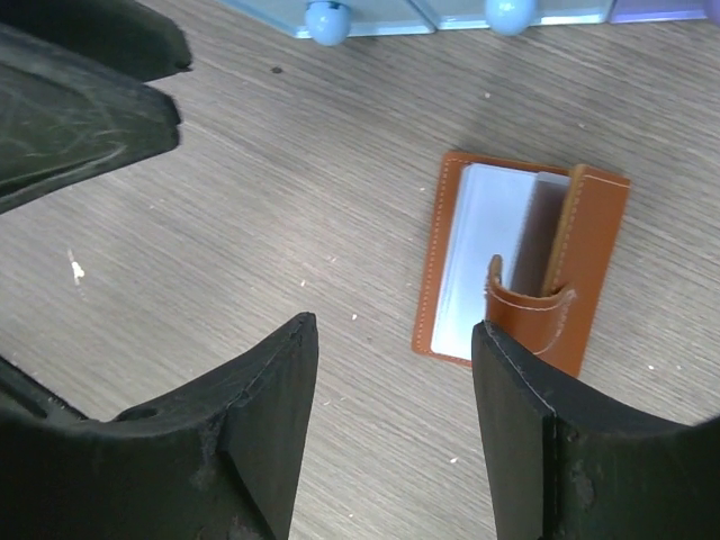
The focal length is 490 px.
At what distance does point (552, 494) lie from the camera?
0.07m

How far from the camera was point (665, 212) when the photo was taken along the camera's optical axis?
20.1 cm

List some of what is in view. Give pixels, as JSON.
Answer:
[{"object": "pale card", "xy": [479, 253]}, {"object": "card holder", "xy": [594, 231]}]

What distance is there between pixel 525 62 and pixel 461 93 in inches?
1.23

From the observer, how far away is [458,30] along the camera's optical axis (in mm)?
220

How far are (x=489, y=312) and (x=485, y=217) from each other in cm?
7.5

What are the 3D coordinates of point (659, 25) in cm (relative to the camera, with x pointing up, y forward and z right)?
(10.1, 18.9, 12.4)

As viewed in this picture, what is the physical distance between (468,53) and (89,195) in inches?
9.70

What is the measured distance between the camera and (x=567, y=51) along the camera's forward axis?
0.671 feet

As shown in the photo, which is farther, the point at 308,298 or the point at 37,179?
the point at 308,298

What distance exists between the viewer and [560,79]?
20.8 centimetres

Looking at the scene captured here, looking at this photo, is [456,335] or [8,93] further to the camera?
[456,335]

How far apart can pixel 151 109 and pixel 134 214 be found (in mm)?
217

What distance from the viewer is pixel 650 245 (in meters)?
0.21

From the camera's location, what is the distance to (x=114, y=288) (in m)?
0.33

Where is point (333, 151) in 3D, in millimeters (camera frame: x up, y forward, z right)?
(61, 254, -13)

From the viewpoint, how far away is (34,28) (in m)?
0.14

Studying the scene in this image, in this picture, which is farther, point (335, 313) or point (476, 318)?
point (335, 313)
